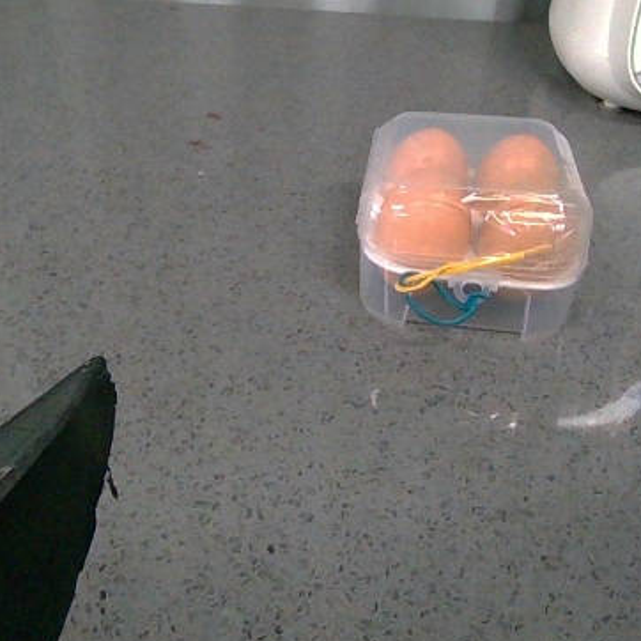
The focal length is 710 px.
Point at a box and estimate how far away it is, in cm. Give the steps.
Position in the image: (475, 211)
Endpoints: (360, 210), (589, 236)
Size in pixels = √((589 - 360)² + (236 - 210)²) = 230 px
True size ≈ 9.6 cm
Depth = focal length · true size / size in pixels = 710 · 9.6 / 230 = 29.6 cm
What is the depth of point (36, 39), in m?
0.635
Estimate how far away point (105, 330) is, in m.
0.303
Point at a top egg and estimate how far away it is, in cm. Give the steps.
Position in the image: (432, 149)
Endpoints: (394, 152), (466, 158)
Size in pixels = √((466 - 394)² + (158 - 152)²) = 72 px
True size ≈ 3.4 cm
Depth = focal length · true size / size in pixels = 710 · 3.4 / 72 = 33.5 cm
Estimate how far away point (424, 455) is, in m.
0.254
